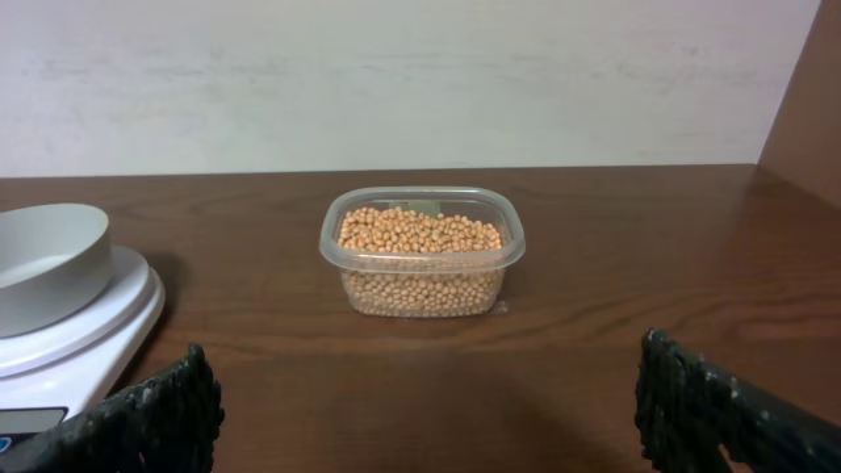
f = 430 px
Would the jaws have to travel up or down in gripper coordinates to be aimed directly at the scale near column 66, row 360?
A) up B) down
B
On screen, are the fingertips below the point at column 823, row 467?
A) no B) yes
A
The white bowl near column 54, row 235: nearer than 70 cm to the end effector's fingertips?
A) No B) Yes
B
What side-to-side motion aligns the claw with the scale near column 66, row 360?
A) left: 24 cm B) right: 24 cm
A
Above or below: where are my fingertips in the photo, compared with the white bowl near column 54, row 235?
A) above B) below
B
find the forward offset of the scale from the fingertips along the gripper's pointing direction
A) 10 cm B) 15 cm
B
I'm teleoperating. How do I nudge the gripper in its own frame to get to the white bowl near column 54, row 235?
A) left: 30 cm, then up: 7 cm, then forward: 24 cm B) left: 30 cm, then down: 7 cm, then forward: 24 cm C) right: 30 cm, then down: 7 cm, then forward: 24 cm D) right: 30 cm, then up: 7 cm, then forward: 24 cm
B
